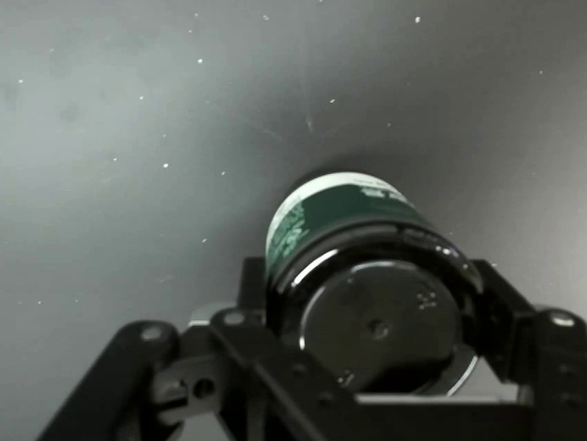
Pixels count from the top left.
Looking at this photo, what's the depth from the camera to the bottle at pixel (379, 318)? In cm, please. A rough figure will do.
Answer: Estimated at 13 centimeters.
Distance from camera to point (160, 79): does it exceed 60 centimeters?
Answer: No
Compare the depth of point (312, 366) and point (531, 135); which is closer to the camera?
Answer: Looks like point (312, 366).
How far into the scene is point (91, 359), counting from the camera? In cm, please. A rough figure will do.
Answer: Point (91, 359) sits about 29 centimeters away.
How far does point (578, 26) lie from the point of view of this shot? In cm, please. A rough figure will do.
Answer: About 28 centimeters from the camera.
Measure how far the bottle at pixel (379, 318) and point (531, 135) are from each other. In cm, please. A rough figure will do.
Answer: The distance is about 21 centimeters.
